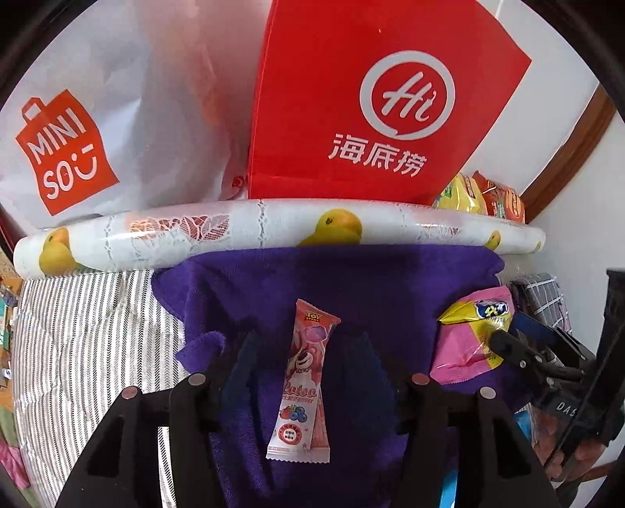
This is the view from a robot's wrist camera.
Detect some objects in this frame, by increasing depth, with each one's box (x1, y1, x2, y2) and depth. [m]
1. pink snack packet: [266, 299, 341, 463], 0.119 m
2. rolled plastic tablecloth: [14, 199, 545, 279], 0.148 m
3. purple towel: [152, 245, 526, 508], 0.223 m
4. yellow snack bag: [434, 173, 487, 215], 0.296 m
5. red snack bag: [473, 171, 525, 223], 0.347 m

